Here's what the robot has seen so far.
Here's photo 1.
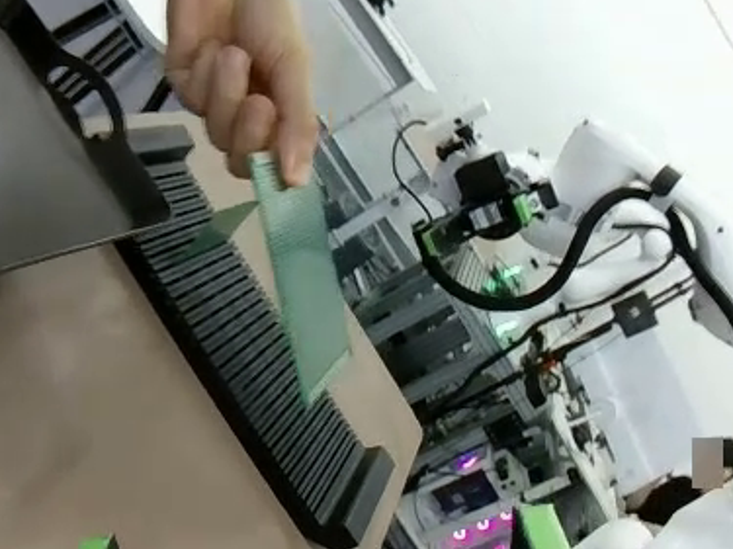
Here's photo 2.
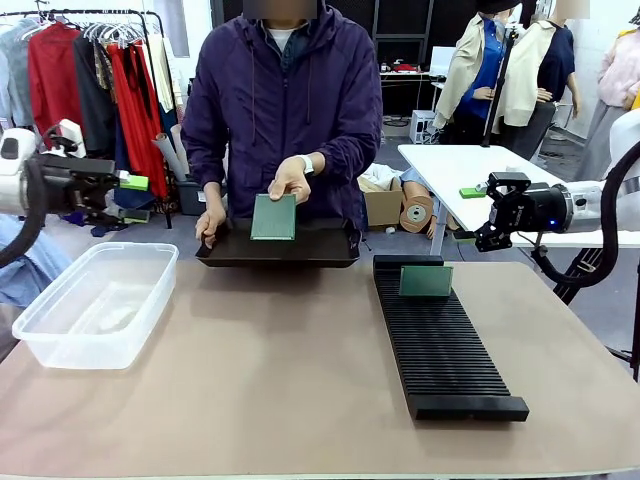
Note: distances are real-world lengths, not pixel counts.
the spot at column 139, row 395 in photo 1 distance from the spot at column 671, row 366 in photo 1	2290 millimeters
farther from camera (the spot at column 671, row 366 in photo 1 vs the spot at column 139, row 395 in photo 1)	the spot at column 671, row 366 in photo 1
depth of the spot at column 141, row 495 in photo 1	514 millimeters
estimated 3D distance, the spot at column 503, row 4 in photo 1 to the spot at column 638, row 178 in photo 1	3341 millimeters
